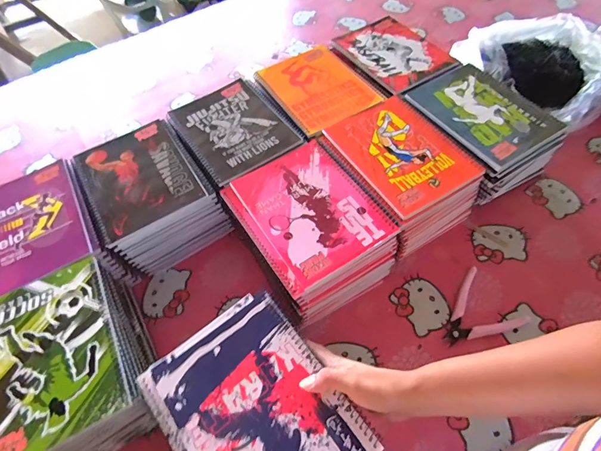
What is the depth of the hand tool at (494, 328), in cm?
50.4
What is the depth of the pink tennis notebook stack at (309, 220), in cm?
52.0
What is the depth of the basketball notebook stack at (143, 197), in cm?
56.3
